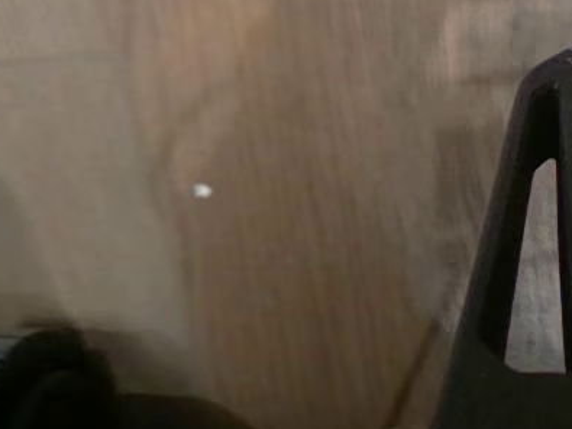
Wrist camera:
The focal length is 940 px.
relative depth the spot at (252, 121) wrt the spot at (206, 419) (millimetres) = -103
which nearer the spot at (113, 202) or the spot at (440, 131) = spot at (440, 131)
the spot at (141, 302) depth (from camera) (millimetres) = 578
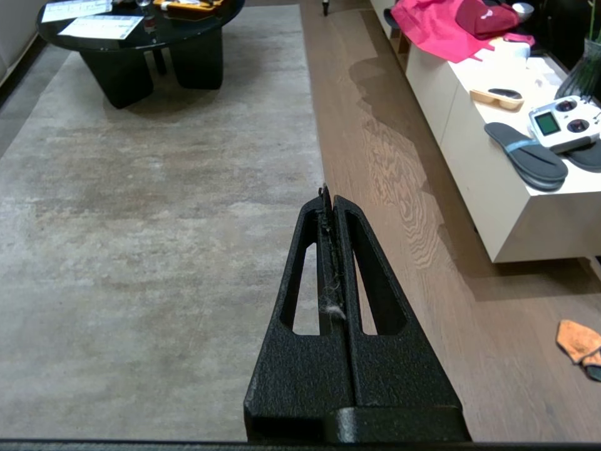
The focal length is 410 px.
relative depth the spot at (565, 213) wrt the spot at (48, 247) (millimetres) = -351
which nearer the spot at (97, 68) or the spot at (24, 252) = spot at (24, 252)
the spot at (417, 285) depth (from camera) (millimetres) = 1324
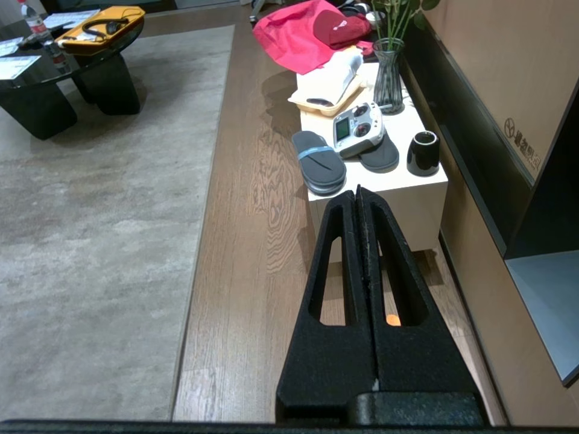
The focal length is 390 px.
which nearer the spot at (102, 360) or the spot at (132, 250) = spot at (102, 360)
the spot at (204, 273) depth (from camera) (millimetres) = 1438
